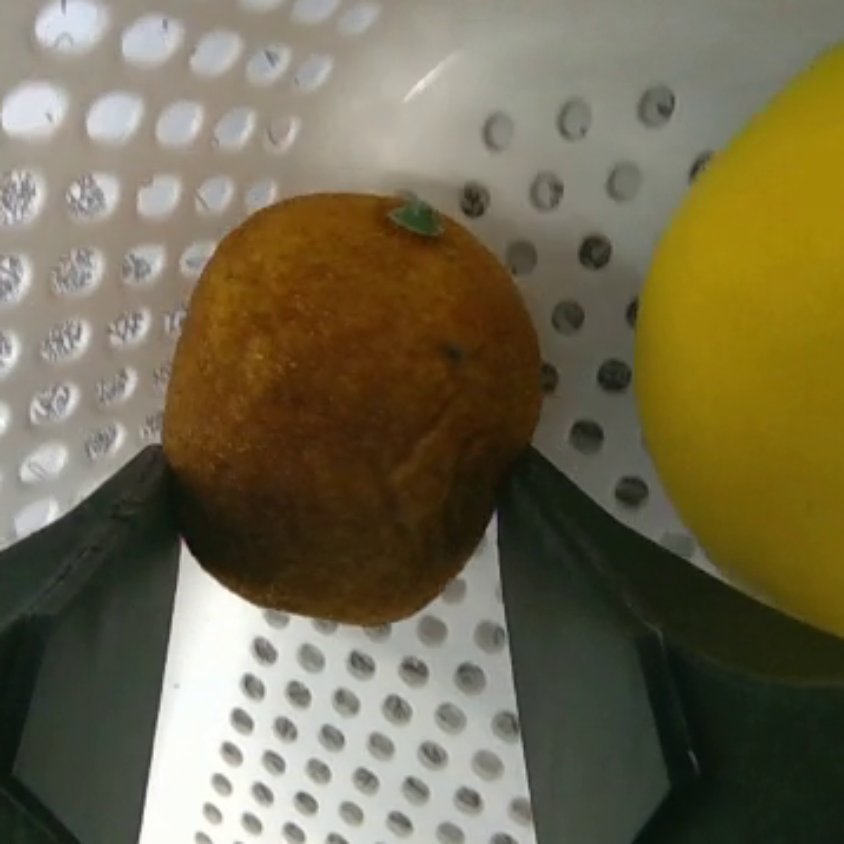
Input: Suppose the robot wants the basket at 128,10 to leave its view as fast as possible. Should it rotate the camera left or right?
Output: right
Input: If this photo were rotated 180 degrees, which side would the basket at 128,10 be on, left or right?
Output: right
